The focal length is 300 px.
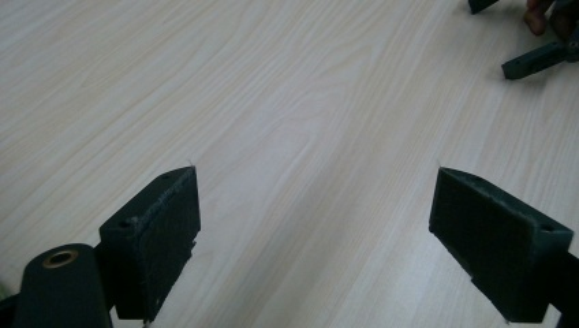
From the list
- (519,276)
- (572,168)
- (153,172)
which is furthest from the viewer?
(572,168)

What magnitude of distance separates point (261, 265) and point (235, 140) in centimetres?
10.0

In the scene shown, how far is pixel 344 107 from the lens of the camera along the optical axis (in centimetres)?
25.8

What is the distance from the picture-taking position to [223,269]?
0.194m

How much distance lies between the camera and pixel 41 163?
222 millimetres

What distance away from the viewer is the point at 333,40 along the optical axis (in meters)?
0.296

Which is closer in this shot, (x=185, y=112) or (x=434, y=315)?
(x=434, y=315)

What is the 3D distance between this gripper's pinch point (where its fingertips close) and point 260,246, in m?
0.105

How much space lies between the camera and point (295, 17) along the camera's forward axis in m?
0.309

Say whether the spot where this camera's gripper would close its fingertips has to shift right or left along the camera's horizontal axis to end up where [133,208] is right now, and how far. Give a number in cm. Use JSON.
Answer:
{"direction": "left", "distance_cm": 4.6}

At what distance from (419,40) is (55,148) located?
343 mm

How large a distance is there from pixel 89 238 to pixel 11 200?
67mm

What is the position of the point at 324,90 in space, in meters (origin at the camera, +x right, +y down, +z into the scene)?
(0.031, -0.066, 0.266)

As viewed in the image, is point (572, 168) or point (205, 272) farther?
point (572, 168)

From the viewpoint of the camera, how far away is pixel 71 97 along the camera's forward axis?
250 millimetres

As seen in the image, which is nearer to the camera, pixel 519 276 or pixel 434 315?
pixel 519 276

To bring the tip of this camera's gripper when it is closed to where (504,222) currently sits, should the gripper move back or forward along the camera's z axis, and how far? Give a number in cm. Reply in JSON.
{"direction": "back", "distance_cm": 4.5}

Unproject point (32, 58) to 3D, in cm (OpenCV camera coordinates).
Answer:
(-23.5, -9.7, 26.8)

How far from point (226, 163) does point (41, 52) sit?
21.2 cm

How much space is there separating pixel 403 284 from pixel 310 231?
7.0 centimetres

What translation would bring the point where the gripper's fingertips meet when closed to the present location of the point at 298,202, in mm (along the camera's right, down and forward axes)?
(-3, 21, 104)

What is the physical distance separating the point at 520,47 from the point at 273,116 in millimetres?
272

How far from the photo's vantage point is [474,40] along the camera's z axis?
0.307 metres

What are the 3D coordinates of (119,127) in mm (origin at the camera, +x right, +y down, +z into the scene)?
(-138, -30, 239)

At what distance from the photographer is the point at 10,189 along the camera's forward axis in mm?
212

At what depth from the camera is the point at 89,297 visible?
0.165ft

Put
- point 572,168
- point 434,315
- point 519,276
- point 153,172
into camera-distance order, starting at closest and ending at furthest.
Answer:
1. point 519,276
2. point 434,315
3. point 153,172
4. point 572,168
